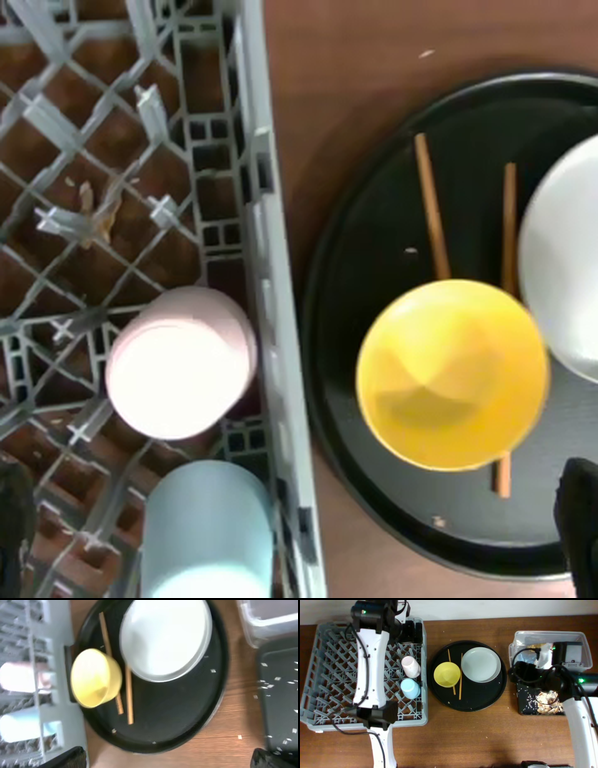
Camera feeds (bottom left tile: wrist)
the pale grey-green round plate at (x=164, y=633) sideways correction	0.7cm to the left
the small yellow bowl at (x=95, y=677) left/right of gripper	left
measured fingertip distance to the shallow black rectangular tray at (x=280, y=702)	25.8cm
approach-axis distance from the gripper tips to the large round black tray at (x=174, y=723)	22.2cm
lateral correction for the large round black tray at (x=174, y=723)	1.3cm to the right
